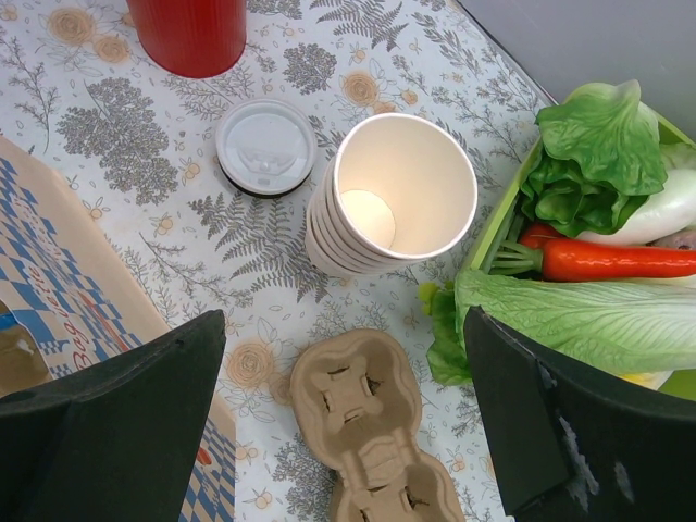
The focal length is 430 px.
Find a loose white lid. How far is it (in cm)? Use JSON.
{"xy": [266, 147], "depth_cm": 40.2}
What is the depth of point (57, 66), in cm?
39.7
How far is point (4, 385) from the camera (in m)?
0.312
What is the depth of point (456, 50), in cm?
51.1
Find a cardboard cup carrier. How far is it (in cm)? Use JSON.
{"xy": [376, 434], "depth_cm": 36.0}
